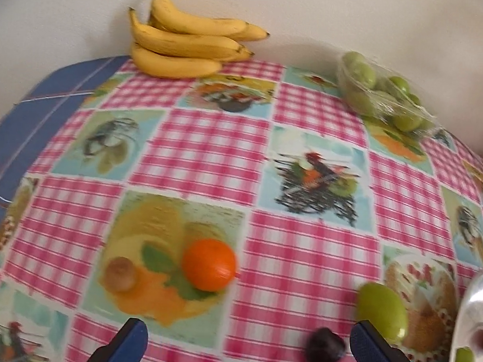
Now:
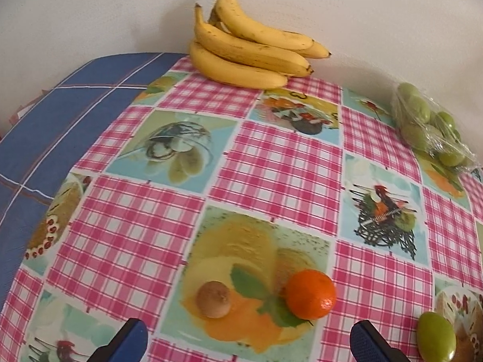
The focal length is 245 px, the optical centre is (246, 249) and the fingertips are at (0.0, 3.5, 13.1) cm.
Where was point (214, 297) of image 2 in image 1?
[115, 270]
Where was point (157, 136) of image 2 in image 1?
[94, 135]
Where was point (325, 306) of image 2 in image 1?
[222, 275]
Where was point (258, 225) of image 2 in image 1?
[170, 202]
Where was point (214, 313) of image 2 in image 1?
[118, 287]
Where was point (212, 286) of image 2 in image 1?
[115, 261]
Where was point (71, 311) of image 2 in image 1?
[19, 296]
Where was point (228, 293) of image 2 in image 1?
[130, 267]
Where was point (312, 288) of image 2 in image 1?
[205, 256]
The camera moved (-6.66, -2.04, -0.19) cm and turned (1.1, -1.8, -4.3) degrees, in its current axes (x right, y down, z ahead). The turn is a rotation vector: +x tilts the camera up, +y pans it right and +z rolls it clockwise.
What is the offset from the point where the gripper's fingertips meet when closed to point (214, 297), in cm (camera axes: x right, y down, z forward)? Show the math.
Match in image 1: (115, 270)
Lens distortion: too large to triangulate
Estimated depth: about 15.8 cm
Right of the camera = (x - centre x) * depth / focal length = (214 - 246) * 15.8 / 245 = -2.1 cm
Down from the camera = (y - centre y) * depth / focal length = (297 - 249) * 15.8 / 245 = 3.1 cm
From the fingertips = (right, down, depth) - fingertips = (-2.1, 3.1, 15.8) - (0.0, 3.5, 13.1) = (-2.1, -0.4, 2.7) cm
Is that point where the fingertips would close? no
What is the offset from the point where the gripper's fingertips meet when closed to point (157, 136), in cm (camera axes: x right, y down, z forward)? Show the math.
Match in image 1: (94, 135)
Lens distortion: too large to triangulate
Estimated depth: about 24.1 cm
Right of the camera: about -10.1 cm
Down from the camera: about -12.7 cm
From the fingertips = (right, down, depth) - fingertips = (-10.1, -12.7, 24.1) - (0.0, 3.5, 13.1) = (-10.1, -16.2, 11.0) cm
Is that point where the fingertips would close? no
